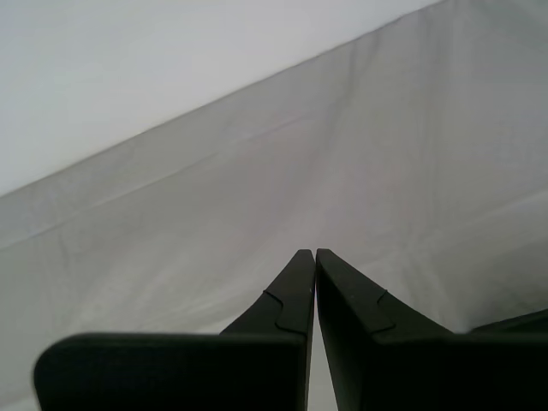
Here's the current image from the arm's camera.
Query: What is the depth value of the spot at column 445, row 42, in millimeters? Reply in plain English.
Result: The depth of the spot at column 445, row 42 is 357 millimeters.
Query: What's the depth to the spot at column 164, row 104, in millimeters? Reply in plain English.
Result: From the viewpoint of this photo, the spot at column 164, row 104 is 385 millimeters away.
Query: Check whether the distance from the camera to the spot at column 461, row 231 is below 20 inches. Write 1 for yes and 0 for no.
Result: 1
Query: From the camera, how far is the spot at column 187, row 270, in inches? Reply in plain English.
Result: The spot at column 187, row 270 lies at roughly 13.9 inches from the camera.
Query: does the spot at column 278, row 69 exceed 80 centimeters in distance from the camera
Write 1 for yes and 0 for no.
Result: 0
